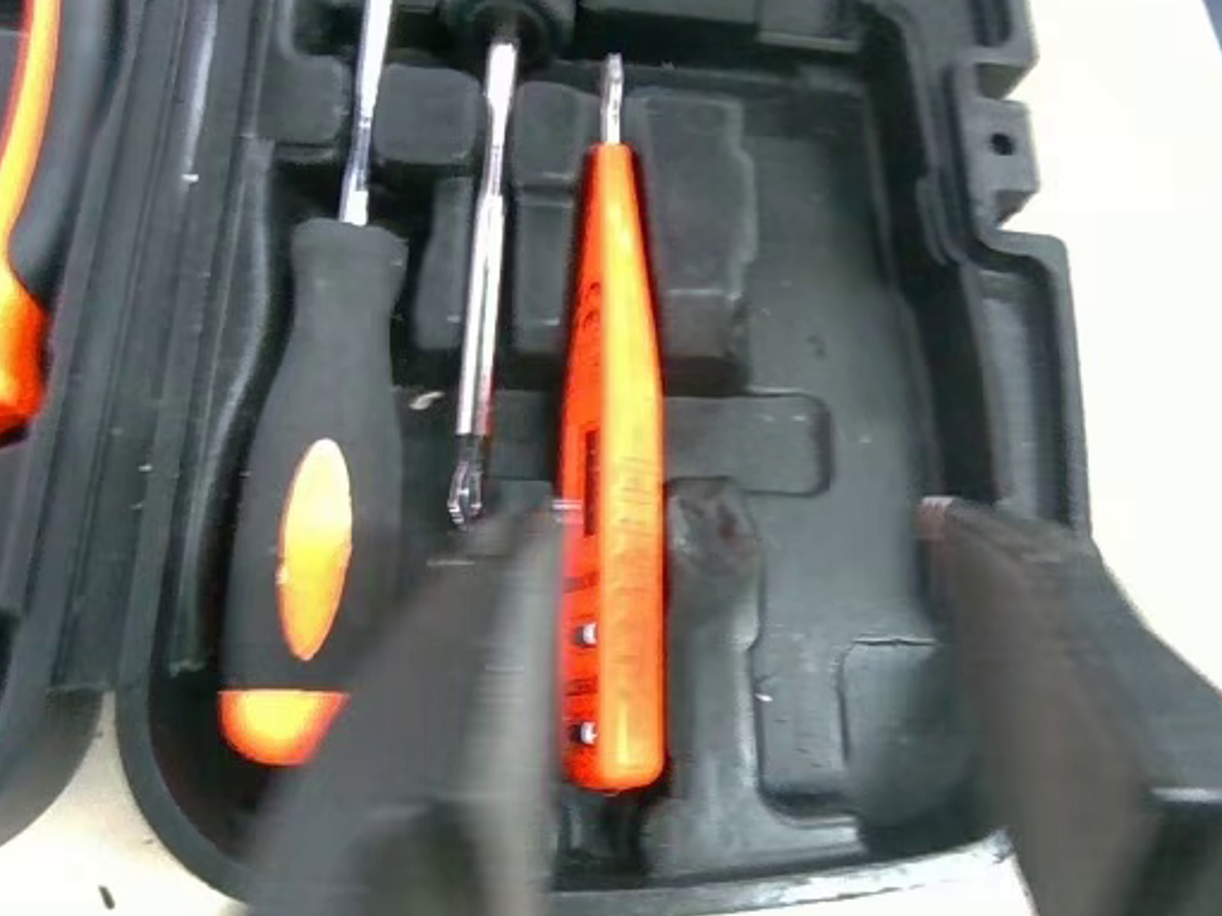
the slim orange tester screwdriver near (613, 455) how wide about 0.7 inches
From this vantage point, how far off is the black-and-orange screwdriver near (304, 553)? about 5.3 inches
